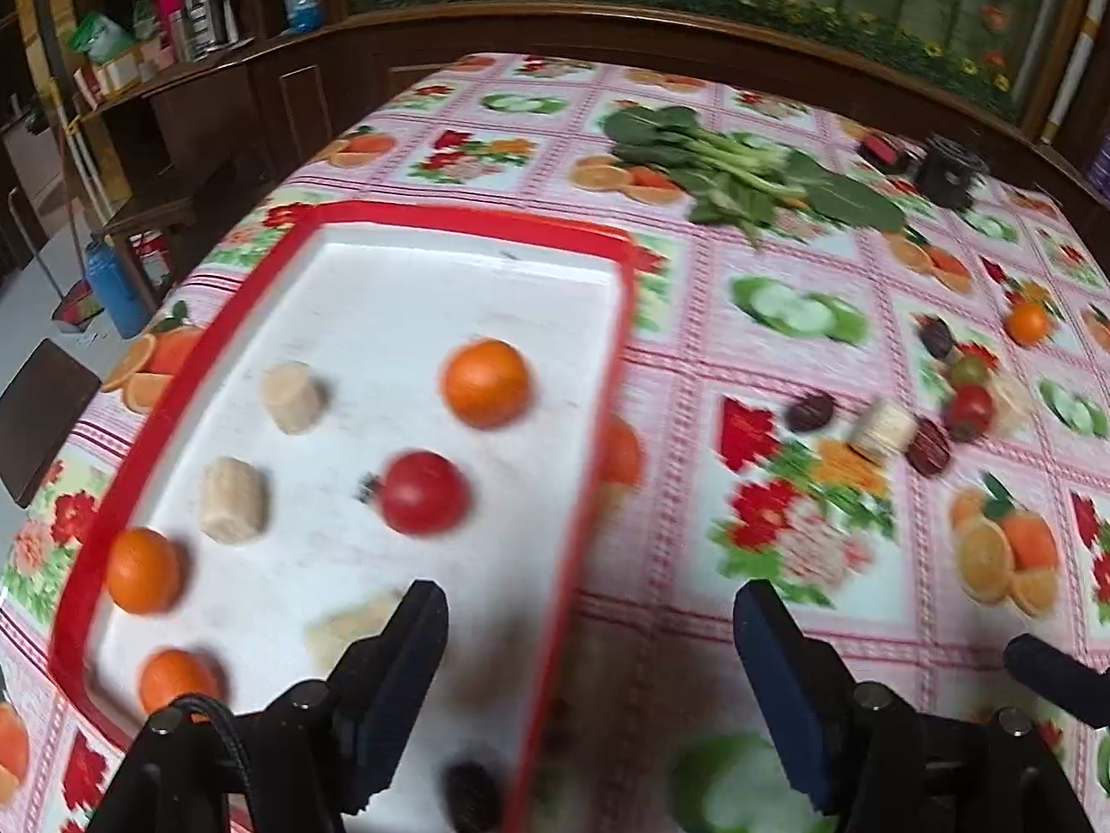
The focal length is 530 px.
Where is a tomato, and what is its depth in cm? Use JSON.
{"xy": [421, 493], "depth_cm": 17.4}
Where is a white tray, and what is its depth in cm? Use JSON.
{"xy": [373, 302], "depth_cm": 26.0}
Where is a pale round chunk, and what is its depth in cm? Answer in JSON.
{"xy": [292, 395], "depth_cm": 19.7}
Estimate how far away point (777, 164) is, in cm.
33.7
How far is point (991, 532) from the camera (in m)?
0.21
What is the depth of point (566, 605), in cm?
15.8
